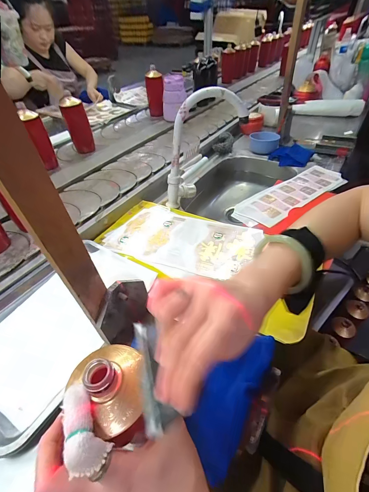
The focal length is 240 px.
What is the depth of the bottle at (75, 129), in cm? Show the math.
Edges: (67, 96), (87, 153)
Real size ≈ 22.1 cm
Size in the image = √((87 - 67)² + (153 - 96)²) = 60 px
Distance from the camera = focal length × real size / size in the image = 240 × 22.1 / 60 = 88.4 cm
